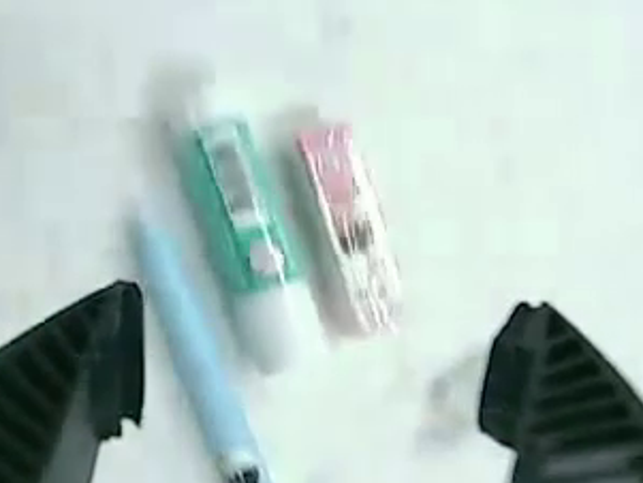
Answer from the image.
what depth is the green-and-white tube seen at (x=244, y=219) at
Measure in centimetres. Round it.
27
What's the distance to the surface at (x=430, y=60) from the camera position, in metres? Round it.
0.31
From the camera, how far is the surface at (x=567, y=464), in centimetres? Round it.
11
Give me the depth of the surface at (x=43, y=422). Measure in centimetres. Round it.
10
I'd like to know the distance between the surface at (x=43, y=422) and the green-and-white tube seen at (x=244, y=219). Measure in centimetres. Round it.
17
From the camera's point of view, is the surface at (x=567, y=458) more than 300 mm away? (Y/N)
N
